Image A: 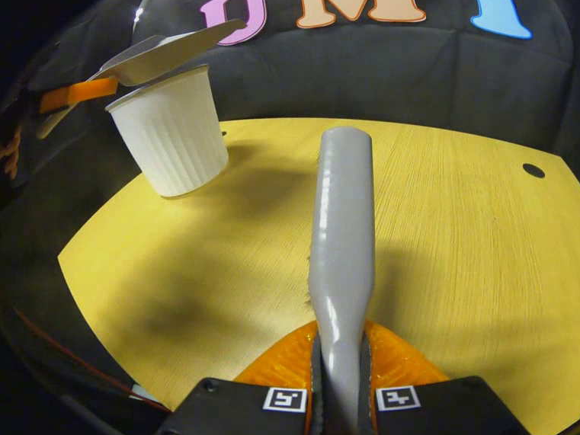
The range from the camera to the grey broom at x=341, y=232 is 12.0 cm.
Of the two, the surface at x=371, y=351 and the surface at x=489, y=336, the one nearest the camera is the surface at x=371, y=351.
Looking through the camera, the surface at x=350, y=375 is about 8.6 cm away.
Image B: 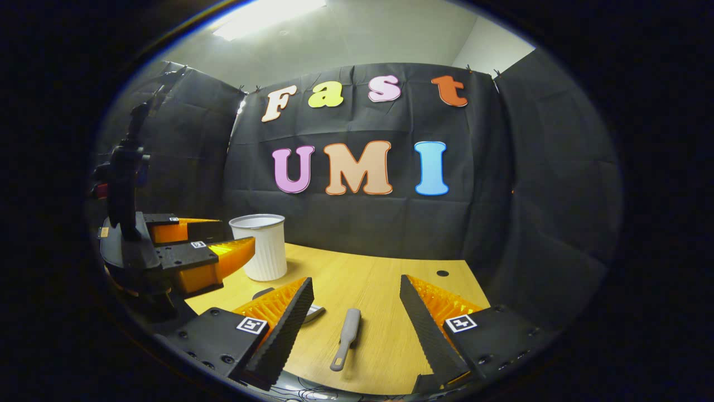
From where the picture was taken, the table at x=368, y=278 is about 55.1 cm away.
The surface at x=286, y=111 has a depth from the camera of 69.8 cm.
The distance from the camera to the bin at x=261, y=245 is 47.2 cm.
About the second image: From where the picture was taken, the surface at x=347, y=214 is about 70.9 cm away.
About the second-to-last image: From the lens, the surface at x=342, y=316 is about 10.2 cm away.
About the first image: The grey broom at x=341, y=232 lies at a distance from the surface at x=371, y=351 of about 6.6 cm.
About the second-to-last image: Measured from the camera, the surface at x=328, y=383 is 8.6 cm away.
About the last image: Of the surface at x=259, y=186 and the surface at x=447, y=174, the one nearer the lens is the surface at x=447, y=174.
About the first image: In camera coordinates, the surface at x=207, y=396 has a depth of 6.1 cm.
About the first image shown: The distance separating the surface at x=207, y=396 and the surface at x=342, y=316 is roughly 7.1 cm.
